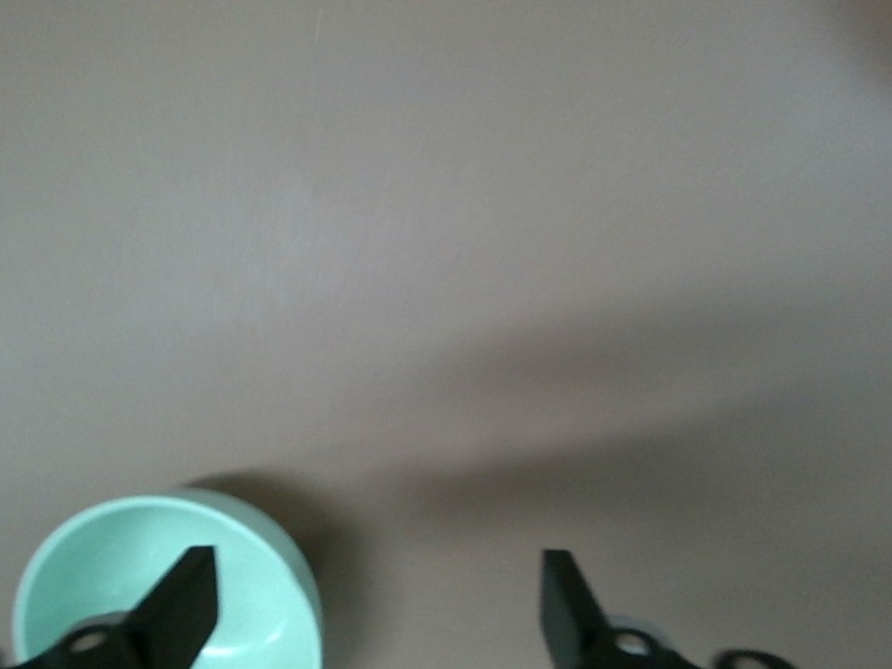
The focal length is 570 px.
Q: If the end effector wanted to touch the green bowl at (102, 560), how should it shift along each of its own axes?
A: 144 mm to the left; 52 mm down; 107 mm forward
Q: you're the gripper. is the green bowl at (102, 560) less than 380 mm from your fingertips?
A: yes
